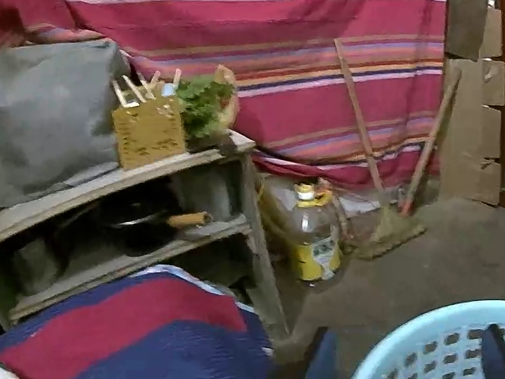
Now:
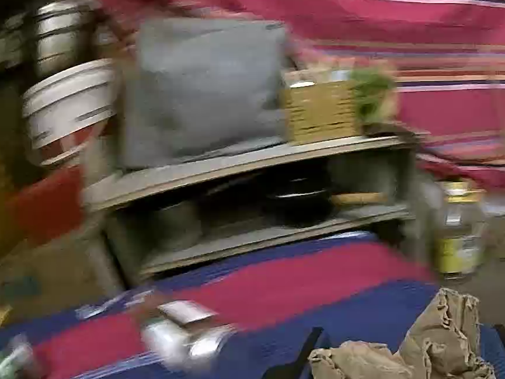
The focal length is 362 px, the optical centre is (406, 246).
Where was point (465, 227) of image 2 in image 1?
[321, 230]
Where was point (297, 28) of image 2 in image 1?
[141, 41]
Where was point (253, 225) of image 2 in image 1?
[102, 256]
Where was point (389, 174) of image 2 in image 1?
[224, 189]
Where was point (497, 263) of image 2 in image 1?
[361, 263]
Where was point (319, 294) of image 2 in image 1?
[104, 345]
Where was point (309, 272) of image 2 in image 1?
[101, 320]
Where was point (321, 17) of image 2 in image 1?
[164, 26]
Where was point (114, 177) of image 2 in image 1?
out of view
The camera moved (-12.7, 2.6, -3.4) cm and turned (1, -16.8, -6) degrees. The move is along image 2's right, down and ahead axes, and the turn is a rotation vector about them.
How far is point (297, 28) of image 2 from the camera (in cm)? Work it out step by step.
Same point in image 1: (141, 41)
Lens distortion: too large to triangulate
Depth by eye ≈ 90.5 cm
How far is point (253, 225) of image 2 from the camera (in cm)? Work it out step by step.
Same point in image 1: (102, 256)
Lens distortion: too large to triangulate
Depth by eye ≈ 87.1 cm
